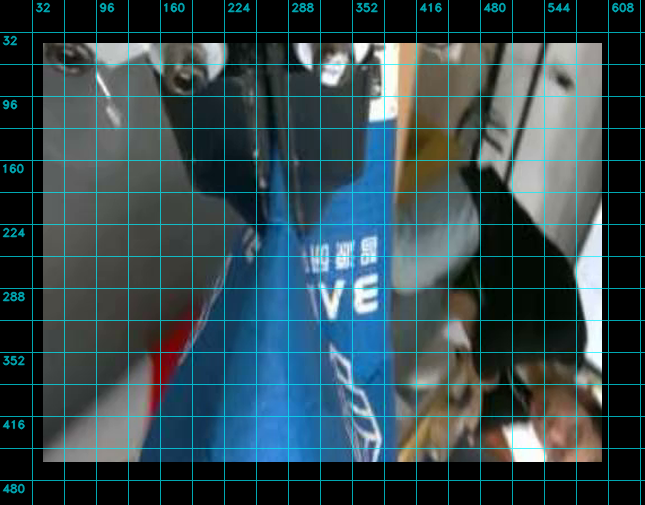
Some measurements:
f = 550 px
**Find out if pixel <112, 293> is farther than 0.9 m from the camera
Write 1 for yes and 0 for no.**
0

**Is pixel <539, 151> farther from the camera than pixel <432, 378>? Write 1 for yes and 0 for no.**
1

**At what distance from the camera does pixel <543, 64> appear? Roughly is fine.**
approx. 2.7 m

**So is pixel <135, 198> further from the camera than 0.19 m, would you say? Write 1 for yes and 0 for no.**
1

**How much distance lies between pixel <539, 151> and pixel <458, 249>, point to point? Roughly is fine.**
approx. 1.3 m

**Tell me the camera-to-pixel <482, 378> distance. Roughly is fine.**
approx. 1.7 m

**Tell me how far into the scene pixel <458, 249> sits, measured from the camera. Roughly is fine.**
approx. 1.8 m

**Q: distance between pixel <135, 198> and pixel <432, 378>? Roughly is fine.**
approx. 1.4 m

